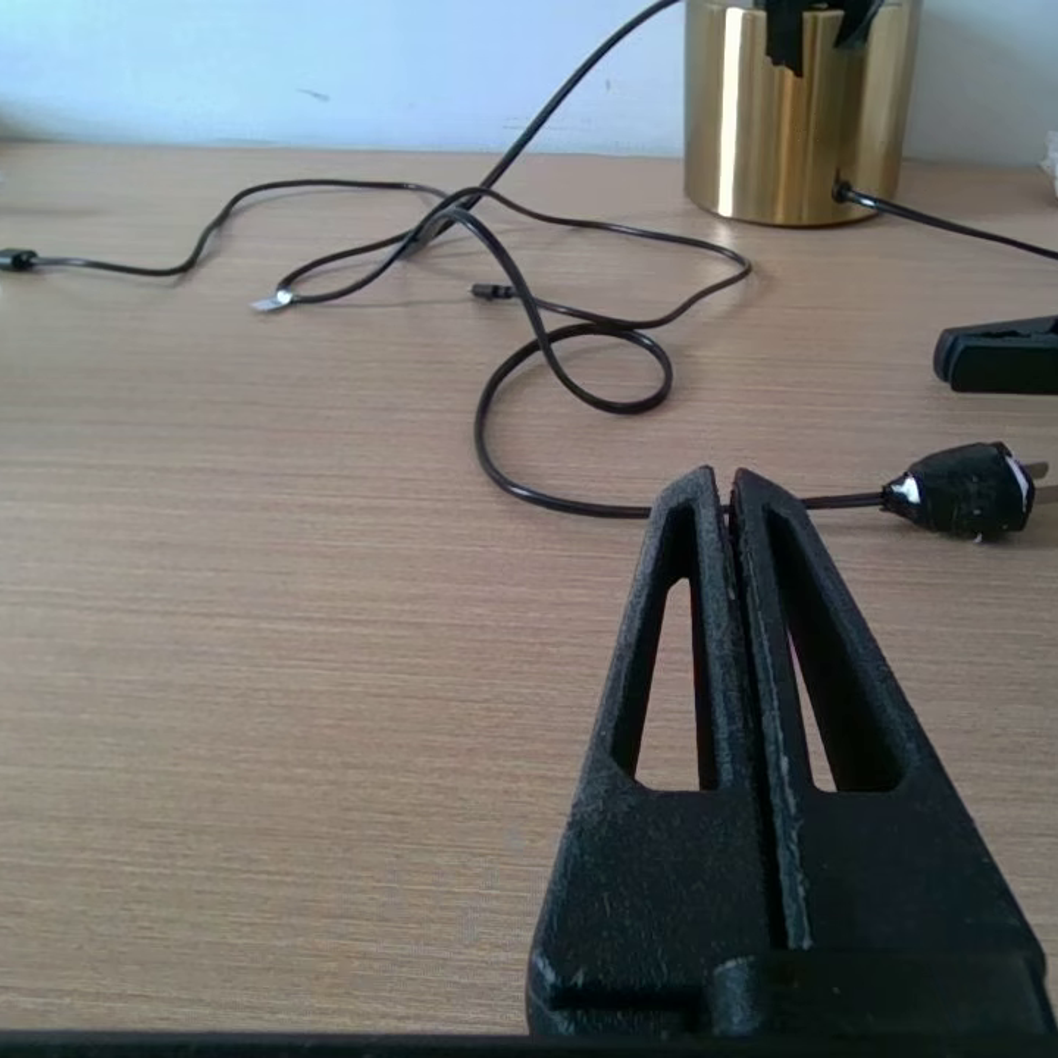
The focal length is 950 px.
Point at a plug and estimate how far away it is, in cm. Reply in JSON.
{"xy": [970, 494], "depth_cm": 29.2}
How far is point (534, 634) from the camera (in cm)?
26.8
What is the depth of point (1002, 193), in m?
0.528
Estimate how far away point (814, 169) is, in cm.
47.0
